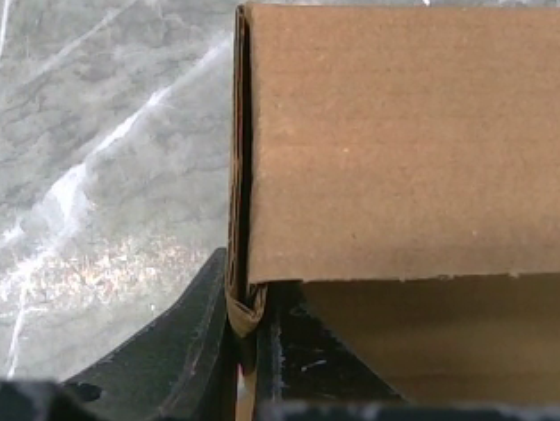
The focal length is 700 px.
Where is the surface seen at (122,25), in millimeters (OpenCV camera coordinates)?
(-47, -55, 205)

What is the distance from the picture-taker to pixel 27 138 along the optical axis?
0.649 ft

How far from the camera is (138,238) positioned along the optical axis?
0.639ft

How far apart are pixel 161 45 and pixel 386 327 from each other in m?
0.104

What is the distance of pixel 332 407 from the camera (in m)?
0.034

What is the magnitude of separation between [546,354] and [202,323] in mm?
127

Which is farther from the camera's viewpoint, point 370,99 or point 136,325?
point 136,325

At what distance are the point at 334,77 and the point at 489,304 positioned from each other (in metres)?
0.101

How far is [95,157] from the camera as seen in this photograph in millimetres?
198

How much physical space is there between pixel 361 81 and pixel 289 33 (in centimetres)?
1.5

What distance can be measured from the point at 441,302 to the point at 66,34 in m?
0.132

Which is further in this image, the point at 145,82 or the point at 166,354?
the point at 145,82

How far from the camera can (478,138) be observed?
114 millimetres

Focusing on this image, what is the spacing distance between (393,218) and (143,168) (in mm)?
106

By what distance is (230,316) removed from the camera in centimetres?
10.6

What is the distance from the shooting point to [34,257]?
192 mm

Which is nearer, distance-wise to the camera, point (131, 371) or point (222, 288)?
point (131, 371)

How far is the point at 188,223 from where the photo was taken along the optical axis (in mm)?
196

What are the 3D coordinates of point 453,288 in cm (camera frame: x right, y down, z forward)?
(4.7, 2.1, 19.1)

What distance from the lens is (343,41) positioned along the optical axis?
0.120 m

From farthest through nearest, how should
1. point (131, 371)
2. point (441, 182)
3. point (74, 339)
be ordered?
point (74, 339) → point (441, 182) → point (131, 371)

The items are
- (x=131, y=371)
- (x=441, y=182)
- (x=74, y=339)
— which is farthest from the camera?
(x=74, y=339)

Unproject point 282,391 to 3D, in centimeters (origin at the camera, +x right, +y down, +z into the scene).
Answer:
(0.0, 2.0, 7.8)
